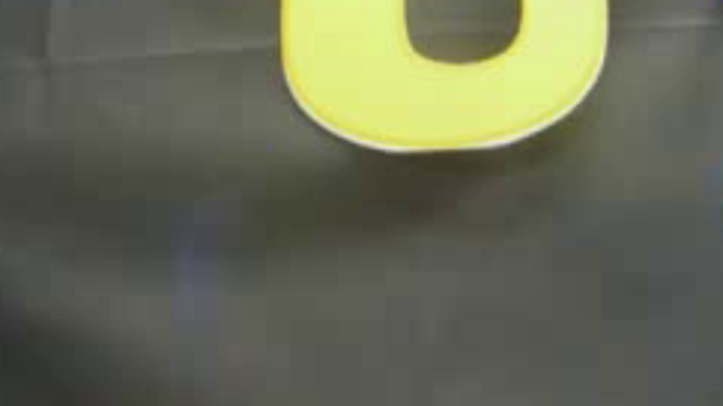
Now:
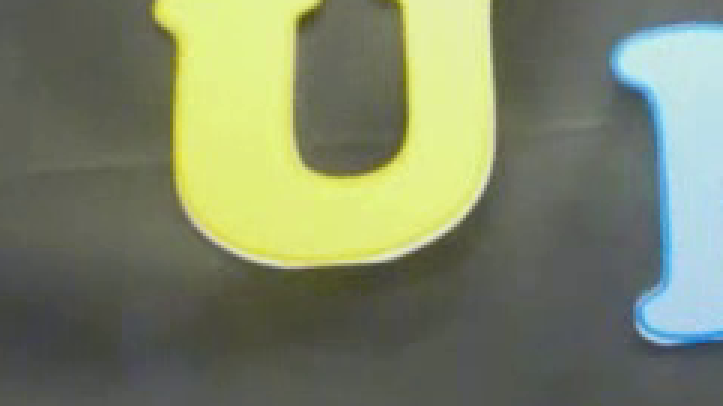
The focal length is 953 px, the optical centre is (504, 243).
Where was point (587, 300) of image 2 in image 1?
[688, 192]
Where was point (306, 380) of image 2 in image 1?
[411, 268]
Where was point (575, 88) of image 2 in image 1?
out of view
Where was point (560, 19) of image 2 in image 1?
out of view
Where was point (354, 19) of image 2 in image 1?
out of view
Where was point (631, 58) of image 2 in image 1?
out of view
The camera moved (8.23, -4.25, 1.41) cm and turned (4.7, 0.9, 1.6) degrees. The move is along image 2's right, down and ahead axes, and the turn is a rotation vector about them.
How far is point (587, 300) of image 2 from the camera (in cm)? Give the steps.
Same point in image 1: (688, 192)
Lens distortion: too large to triangulate
Depth by eye: about 83.7 cm
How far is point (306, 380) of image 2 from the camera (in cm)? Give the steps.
Same point in image 1: (411, 268)
Lens distortion: too large to triangulate
Depth by eye: about 83.0 cm
